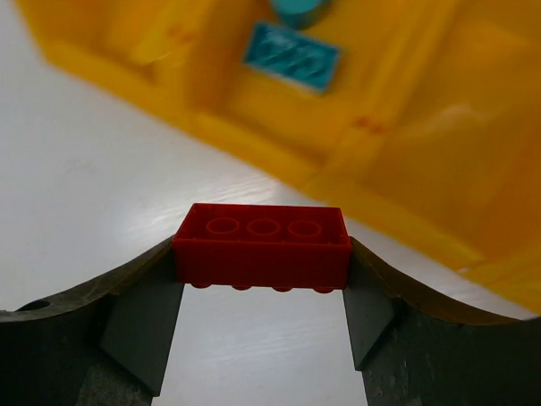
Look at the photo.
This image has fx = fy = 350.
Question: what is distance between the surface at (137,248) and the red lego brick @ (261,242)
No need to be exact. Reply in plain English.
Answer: 8 inches or so.

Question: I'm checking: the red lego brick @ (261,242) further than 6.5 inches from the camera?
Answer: No.

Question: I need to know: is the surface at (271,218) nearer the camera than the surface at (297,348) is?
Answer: Yes.

